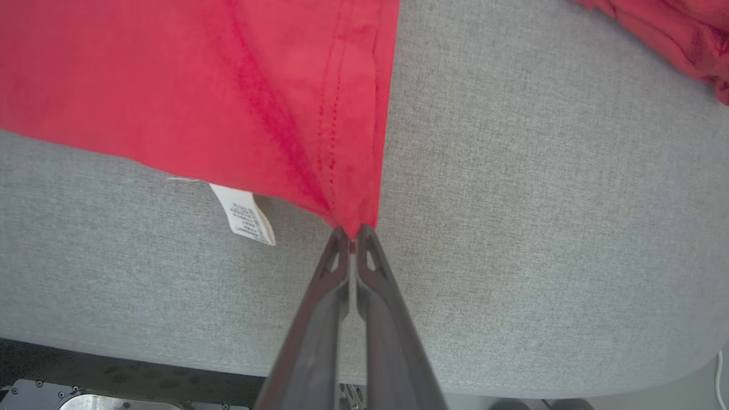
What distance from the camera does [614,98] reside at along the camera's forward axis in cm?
16.6

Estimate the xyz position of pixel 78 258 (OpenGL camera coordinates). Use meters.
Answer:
(-0.138, -0.026, -0.134)

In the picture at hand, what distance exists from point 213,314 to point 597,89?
24.0cm

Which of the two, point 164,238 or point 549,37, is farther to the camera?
point 549,37

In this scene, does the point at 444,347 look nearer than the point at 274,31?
No

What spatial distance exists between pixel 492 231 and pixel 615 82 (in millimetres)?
112

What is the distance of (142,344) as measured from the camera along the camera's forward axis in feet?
0.466

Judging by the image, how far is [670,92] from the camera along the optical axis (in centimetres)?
17.4

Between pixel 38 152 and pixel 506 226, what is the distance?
231 millimetres

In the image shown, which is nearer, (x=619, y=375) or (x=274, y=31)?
(x=274, y=31)

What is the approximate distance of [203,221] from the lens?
13.9cm

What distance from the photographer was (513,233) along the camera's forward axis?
0.513 feet

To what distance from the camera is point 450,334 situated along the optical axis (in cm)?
15.5

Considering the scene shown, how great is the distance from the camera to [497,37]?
15.5cm

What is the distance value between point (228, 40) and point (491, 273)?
171 millimetres

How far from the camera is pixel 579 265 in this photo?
0.162 meters

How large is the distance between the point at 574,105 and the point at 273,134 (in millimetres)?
159

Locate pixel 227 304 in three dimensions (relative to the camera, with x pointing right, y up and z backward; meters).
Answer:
(-0.070, -0.050, -0.144)

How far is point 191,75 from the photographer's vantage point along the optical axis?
13.2cm

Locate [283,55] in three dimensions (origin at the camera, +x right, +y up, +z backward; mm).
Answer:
(-35, 64, -128)
